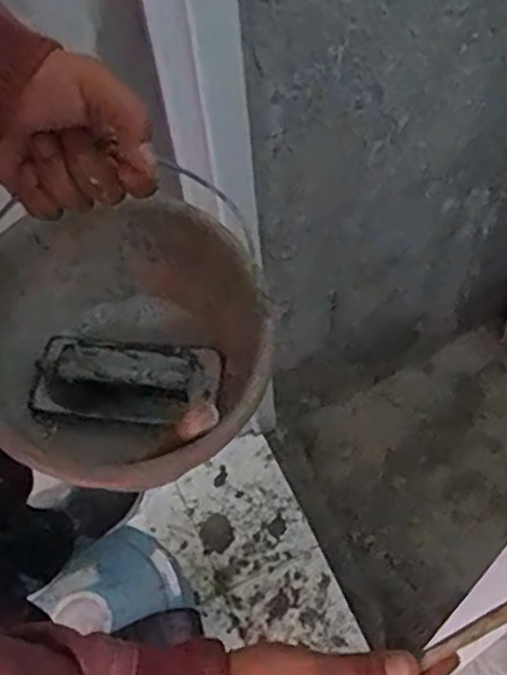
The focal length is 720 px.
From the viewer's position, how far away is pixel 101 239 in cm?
63.9

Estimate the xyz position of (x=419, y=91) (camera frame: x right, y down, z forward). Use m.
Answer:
(0.242, -0.348, 1.055)

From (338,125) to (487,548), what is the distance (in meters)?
0.960

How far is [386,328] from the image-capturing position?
4.889ft

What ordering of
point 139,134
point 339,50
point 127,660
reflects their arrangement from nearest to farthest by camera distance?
1. point 127,660
2. point 139,134
3. point 339,50

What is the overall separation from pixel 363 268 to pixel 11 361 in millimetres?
822

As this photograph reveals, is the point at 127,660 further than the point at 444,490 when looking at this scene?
No

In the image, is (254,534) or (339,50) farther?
(254,534)

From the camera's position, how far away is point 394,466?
162.7cm

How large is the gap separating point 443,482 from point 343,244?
672mm

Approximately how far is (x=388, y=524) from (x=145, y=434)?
41.73 inches

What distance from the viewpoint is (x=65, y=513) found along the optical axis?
1.036 metres

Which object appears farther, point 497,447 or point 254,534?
point 497,447

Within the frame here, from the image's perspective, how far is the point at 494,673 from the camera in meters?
0.495

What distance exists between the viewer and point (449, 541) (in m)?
1.508

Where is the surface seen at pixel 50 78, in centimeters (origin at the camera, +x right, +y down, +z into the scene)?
(-9.7, -12.4, 37.8)

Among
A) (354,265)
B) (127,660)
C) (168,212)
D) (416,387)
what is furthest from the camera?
(416,387)

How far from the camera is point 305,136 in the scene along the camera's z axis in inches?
40.05

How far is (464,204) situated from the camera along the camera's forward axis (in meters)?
1.319

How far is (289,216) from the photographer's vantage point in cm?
113.3

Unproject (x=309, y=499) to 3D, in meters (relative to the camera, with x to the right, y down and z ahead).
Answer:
(0.127, 0.364, 1.565)

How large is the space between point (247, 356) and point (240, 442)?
929 millimetres

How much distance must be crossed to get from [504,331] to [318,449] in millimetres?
537
